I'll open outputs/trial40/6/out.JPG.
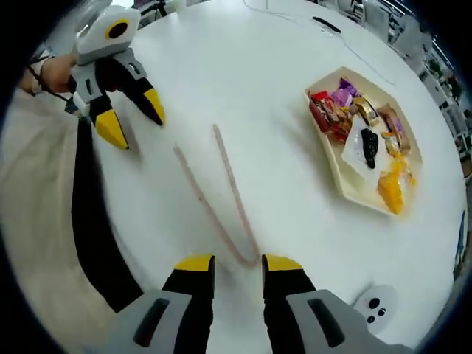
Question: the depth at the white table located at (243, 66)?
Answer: Roughly 18.8 centimetres.

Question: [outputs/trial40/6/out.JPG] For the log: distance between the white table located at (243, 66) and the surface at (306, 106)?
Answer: Approximately 11.3 centimetres.

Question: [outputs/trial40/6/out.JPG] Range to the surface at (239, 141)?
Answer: I'd estimate 16.2 centimetres.

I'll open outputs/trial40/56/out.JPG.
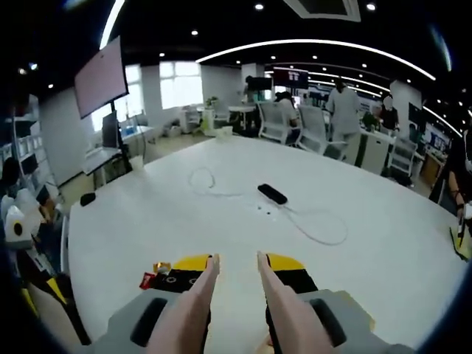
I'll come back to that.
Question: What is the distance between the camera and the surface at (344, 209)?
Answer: Roughly 41.5 centimetres from the viewpoint.

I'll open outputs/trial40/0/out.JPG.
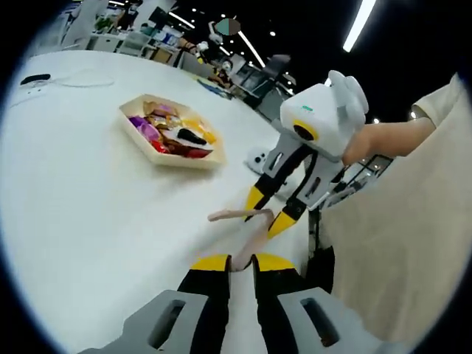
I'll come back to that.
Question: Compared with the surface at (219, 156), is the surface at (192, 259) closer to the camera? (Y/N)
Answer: Y

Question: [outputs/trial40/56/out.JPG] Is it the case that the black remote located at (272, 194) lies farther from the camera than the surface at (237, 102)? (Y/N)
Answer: N

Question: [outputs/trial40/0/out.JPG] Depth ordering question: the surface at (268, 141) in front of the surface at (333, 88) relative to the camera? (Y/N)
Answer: N

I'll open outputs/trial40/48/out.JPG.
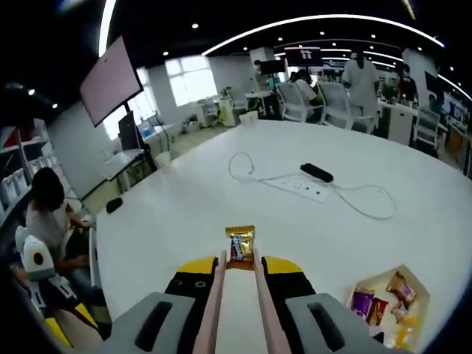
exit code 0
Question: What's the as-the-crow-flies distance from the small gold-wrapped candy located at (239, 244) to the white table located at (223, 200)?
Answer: Approximately 31.1 centimetres.

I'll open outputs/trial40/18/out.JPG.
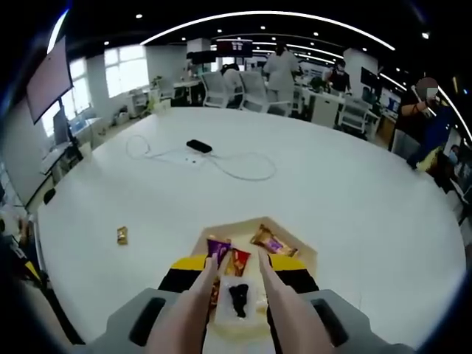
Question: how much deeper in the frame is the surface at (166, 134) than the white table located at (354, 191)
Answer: 27.0 centimetres, approximately.

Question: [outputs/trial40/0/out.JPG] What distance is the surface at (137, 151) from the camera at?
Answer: Approximately 18.4 centimetres.

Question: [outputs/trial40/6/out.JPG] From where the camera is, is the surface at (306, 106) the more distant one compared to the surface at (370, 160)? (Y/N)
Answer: Y

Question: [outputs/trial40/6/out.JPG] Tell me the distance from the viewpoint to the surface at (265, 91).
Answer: 17.4 centimetres.

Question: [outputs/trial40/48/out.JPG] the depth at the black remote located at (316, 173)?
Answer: Maybe 42.4 centimetres.

